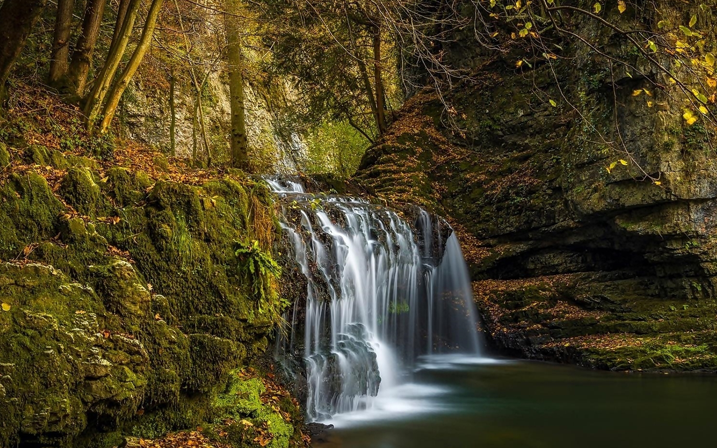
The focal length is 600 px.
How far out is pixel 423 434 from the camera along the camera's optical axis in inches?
288

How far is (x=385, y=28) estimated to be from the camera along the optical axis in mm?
6338

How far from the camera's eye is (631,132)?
43.3 ft

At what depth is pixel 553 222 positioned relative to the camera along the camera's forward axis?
48.2 ft

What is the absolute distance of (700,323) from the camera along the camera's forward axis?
12.2 meters

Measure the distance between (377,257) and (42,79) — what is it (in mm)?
6246

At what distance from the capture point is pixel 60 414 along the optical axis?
13.5ft

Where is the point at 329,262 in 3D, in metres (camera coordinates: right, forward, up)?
(-0.47, 9.80, -0.63)

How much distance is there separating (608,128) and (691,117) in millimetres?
11161

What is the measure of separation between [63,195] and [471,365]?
9589 mm

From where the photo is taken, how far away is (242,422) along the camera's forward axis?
558cm

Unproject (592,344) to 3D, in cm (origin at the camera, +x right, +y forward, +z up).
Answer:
(507, 1256, -262)

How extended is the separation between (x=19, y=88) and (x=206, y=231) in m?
3.74

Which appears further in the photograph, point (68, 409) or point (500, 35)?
point (500, 35)

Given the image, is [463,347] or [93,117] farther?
[463,347]

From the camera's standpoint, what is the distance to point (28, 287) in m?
4.53

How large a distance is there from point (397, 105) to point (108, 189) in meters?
20.4

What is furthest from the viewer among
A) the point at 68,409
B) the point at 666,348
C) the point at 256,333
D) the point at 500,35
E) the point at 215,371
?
the point at 500,35

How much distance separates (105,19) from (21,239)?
429 inches

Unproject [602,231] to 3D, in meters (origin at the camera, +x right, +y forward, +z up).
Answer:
(5.83, 13.93, -0.19)

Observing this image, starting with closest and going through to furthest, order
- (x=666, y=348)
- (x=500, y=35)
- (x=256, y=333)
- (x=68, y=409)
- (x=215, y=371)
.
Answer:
(x=68, y=409), (x=215, y=371), (x=256, y=333), (x=666, y=348), (x=500, y=35)

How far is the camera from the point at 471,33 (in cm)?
1885
